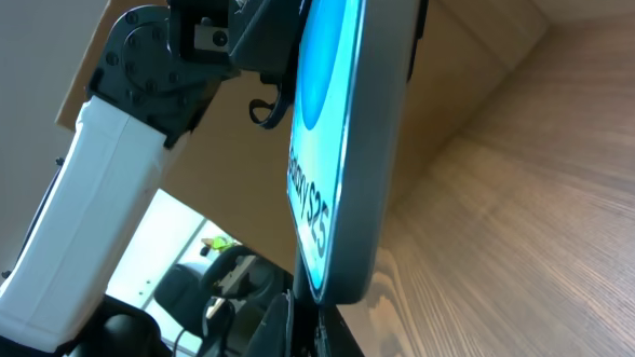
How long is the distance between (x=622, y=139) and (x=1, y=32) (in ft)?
8.907

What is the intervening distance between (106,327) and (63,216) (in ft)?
0.373

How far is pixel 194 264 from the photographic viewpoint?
2.556 meters

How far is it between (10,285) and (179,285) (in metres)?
2.622

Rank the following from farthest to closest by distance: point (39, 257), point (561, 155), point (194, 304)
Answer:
1. point (194, 304)
2. point (561, 155)
3. point (39, 257)

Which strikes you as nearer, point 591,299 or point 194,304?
point 591,299

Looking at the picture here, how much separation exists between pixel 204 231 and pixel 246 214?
200.2 cm

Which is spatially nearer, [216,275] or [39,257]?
[39,257]

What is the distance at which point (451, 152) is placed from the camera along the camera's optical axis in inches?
29.65

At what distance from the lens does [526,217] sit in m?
0.500

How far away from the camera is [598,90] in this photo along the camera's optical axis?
52.7cm

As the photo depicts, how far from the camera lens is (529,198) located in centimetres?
51.3

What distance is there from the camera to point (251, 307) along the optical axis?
8.448 ft

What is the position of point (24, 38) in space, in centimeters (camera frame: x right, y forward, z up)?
(-166.8, 191.5, 79.9)

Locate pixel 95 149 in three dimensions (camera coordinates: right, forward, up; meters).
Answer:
(-0.137, 0.209, 0.018)

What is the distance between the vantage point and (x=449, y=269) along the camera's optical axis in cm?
56.2

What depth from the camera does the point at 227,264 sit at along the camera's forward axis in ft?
7.438
